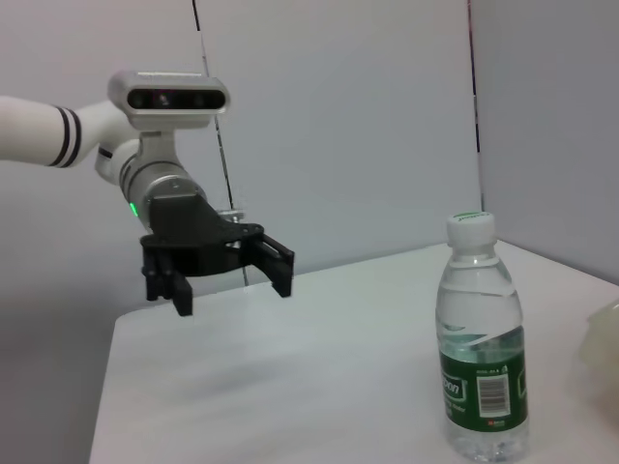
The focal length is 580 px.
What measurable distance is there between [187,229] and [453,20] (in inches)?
24.55

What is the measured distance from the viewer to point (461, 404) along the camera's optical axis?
0.418 meters

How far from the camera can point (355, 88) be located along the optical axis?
34.52 inches

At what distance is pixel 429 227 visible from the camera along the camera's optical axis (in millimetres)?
959

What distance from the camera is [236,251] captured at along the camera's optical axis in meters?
0.453

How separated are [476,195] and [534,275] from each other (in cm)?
22.4

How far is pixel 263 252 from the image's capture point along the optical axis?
45.7cm

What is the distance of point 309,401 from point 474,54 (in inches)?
24.23

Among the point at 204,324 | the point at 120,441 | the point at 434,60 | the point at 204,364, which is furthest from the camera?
the point at 434,60

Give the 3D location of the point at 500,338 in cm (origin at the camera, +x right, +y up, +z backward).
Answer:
(12.5, -7.1, -39.9)

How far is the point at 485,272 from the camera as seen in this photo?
399mm

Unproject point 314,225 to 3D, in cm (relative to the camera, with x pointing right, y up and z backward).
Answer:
(-0.2, 1.3, -91.4)

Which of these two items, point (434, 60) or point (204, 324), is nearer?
point (204, 324)

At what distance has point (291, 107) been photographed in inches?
33.98

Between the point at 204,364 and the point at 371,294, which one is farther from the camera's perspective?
the point at 371,294

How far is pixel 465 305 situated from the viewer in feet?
1.317

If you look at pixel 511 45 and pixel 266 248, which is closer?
pixel 266 248

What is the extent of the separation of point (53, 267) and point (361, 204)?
1.507 feet

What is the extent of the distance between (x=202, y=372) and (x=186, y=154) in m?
0.348

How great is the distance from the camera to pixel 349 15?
0.850m

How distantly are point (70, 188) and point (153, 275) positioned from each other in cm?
45.7

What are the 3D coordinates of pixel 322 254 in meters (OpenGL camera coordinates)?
(0.011, -0.033, -0.928)

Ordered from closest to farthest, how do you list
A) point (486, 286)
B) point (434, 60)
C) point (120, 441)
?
1. point (486, 286)
2. point (120, 441)
3. point (434, 60)
